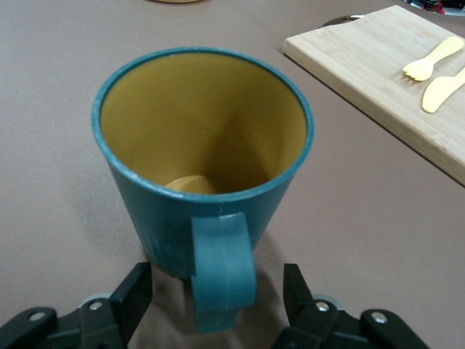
Operator: In the hand cam, gripper up or down to aim squarely at the cup at 202,129?
Robot: Up in the wrist-cam view.
Operator: How far sideways must you move the gripper to be aligned with the cup at 202,129?
Robot: For the cup at 202,129: 0.009 m to the left.
Operator: Forward gap along the approach axis between gripper tips and the cup at 202,129?
Robot: 0.009 m or so.
